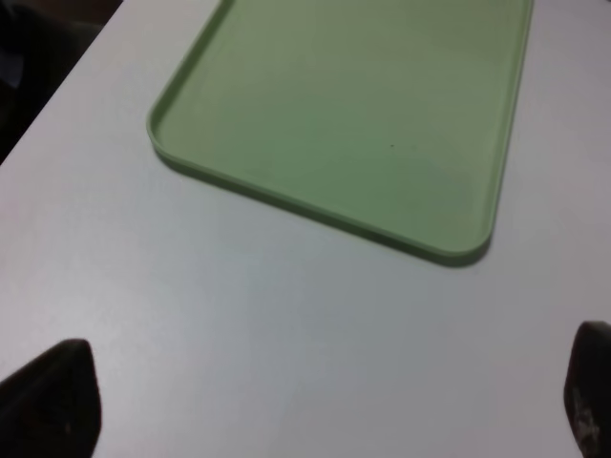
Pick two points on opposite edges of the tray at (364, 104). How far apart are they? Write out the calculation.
Physical size ≈ 26.4 cm
Edge pixels: (175, 75), (509, 136)
Apparent size = √((509 - 175)² + (136 - 75)²) = 340 px
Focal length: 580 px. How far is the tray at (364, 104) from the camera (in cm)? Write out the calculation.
Distance from the camera = focal length · physical size / apparent size = 580 · 26.4 / 340 = 45.0 cm
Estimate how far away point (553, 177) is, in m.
0.451
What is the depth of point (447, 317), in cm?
38.2
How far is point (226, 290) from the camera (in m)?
0.373
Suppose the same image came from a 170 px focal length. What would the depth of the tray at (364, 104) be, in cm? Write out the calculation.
Distance from the camera = focal length · physical size / apparent size = 170 · 26.4 / 340 = 13.2 cm
